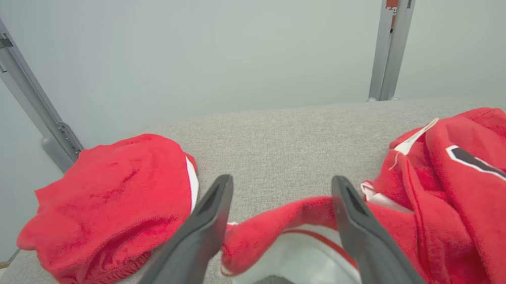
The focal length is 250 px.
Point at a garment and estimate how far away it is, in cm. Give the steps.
Pixel: (116, 207)
Edges: (47, 270), (174, 141)
Size in pixels = sqrt((174 - 47)^2 + (270 - 141)^2) = 181 px
Physical size ≈ 16.4 cm
Depth = focal length * physical size / size in pixels = 250 * 16.4 / 181 = 22.7 cm
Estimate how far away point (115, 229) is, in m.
0.190
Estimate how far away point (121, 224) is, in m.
0.196
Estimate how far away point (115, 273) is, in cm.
18.9
